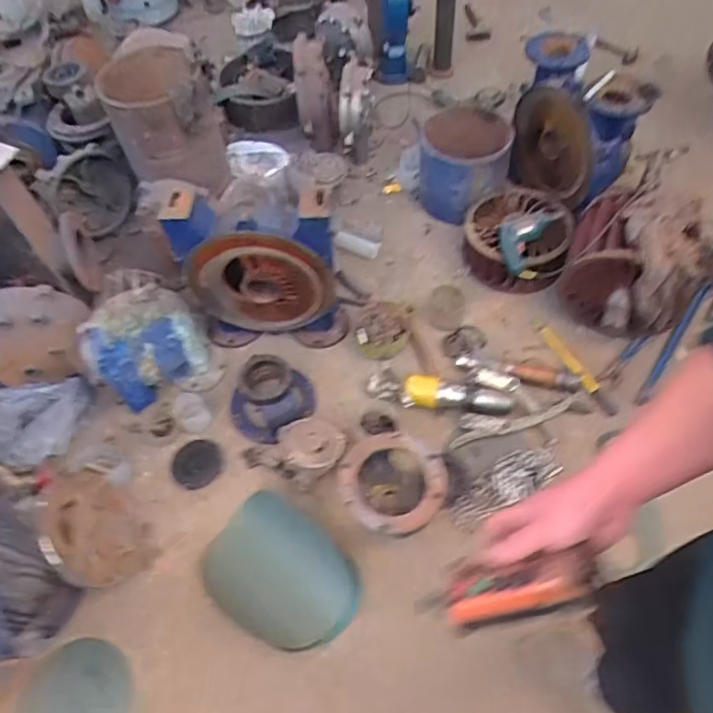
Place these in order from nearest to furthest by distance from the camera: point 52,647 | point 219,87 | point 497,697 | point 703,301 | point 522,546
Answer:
point 522,546
point 497,697
point 52,647
point 703,301
point 219,87

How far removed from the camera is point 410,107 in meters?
2.42

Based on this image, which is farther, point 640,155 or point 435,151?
point 640,155

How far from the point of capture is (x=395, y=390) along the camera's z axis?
161.8 centimetres

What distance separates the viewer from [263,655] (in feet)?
4.27

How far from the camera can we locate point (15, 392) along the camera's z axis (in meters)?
1.62

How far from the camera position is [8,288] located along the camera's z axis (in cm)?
148.5

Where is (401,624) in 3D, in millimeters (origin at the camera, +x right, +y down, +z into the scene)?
(101, 606, 1317)

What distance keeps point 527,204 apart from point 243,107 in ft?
4.34

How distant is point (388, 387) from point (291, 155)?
1.03 m

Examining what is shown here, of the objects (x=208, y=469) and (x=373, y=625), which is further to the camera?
(x=208, y=469)

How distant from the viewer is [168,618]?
138.0 cm

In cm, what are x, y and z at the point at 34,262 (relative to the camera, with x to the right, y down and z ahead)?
(-81.6, -23.9, 147.4)

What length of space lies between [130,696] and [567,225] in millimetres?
1722

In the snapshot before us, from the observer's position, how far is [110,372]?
1480 mm

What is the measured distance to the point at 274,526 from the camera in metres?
1.38

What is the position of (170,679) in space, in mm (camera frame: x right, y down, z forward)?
(-420, 729, 1313)

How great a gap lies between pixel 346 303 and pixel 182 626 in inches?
40.47

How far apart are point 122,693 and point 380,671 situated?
0.59 meters

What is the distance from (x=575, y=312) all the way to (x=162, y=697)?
146.3 cm

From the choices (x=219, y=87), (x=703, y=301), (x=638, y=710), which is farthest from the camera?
(x=219, y=87)

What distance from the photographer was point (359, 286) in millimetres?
1869

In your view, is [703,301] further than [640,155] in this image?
No
